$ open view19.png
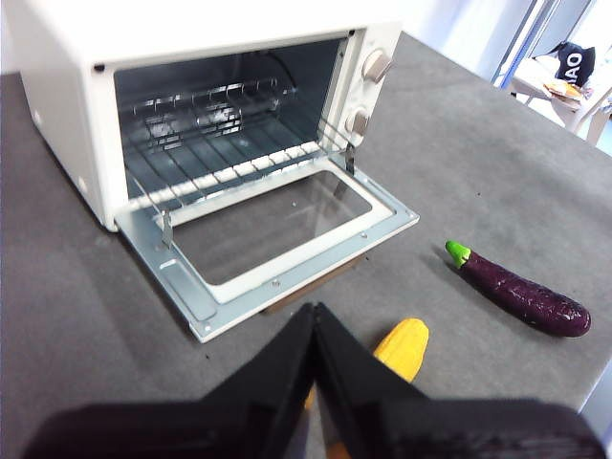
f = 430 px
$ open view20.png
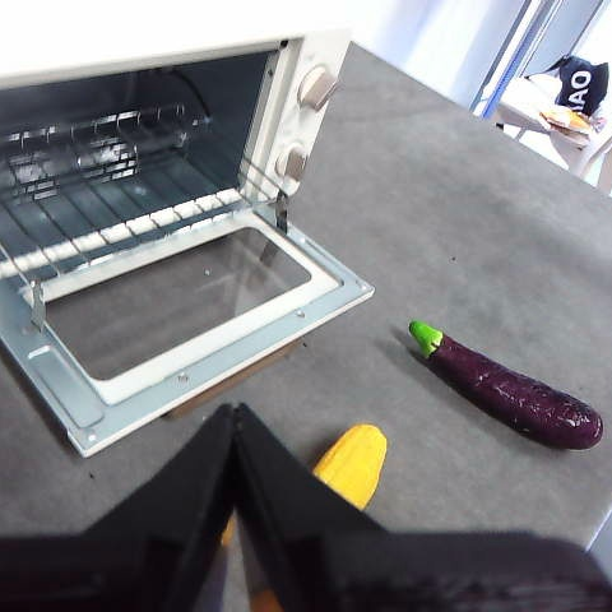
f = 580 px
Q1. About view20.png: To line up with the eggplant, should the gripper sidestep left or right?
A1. right

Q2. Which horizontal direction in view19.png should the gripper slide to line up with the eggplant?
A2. right

